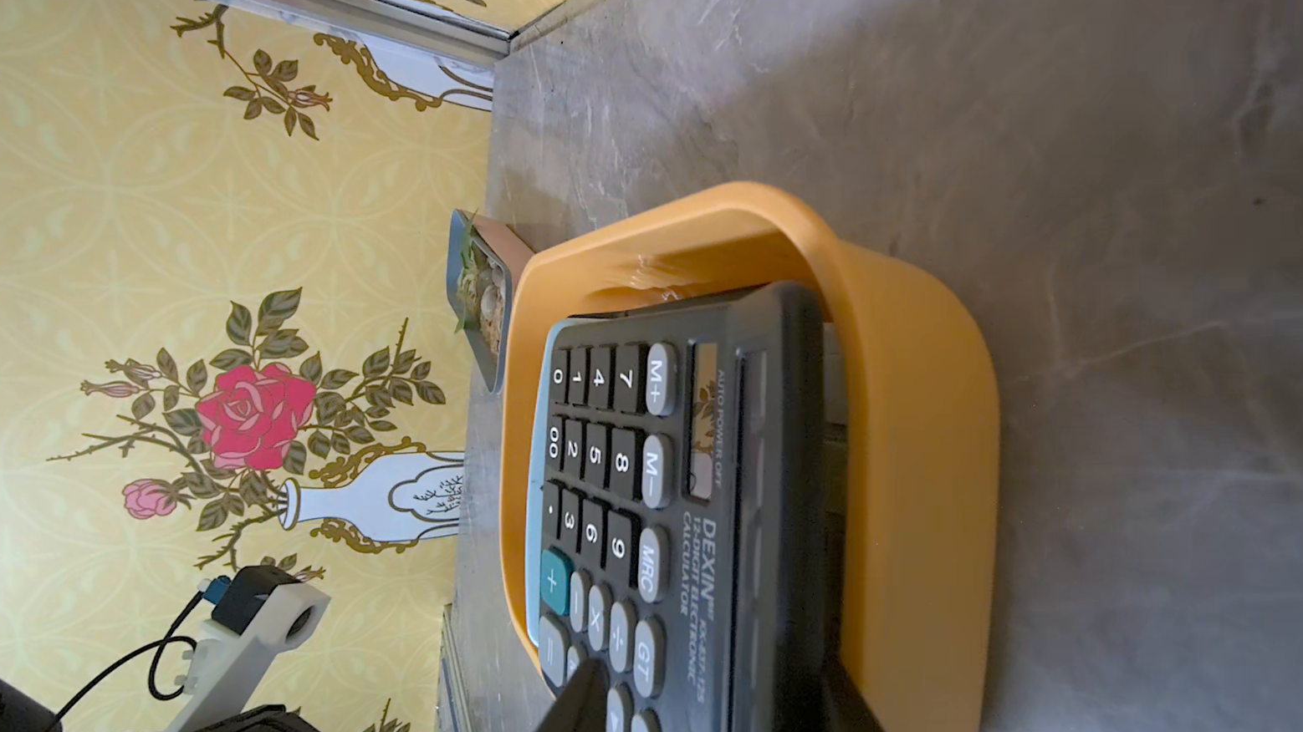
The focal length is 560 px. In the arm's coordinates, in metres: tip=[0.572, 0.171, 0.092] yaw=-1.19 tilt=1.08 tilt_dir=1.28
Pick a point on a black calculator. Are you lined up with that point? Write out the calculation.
Black calculator: at (664, 516)
Going straight down, the gripper lands at: (719, 684)
Error right in the picture ≈ -0.025 m
Error up in the picture ≈ 0.023 m
Picture right, in the arm's axes = (cos(yaw), sin(yaw)) = (cos(-1.19), sin(-1.19)) = (0.372, -0.928)
Picture up, in the arm's axes = (-sin(yaw), cos(yaw)) = (0.928, 0.372)
Move = error right · picture right + error up · picture up = -0.025 · (0.372, -0.928) + 0.023 · (0.928, 0.372) = (0.012, 0.032) m
New position = tip + move = (0.572, 0.171) + (0.012, 0.032) = (0.584, 0.203) m
Length of the move = √(0.012² + 0.032²) = 0.034 m
Lined up (within 0.02 m)? 0.034 ≥ 0.02, so no
